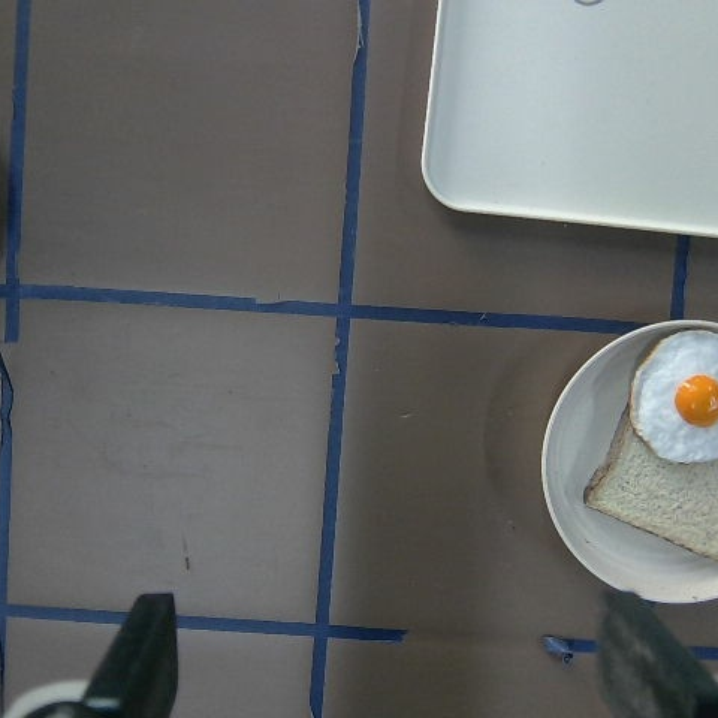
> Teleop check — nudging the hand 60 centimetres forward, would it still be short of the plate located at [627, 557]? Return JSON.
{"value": false}
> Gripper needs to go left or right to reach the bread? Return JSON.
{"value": "right"}
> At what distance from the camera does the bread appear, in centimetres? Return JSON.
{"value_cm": 49}
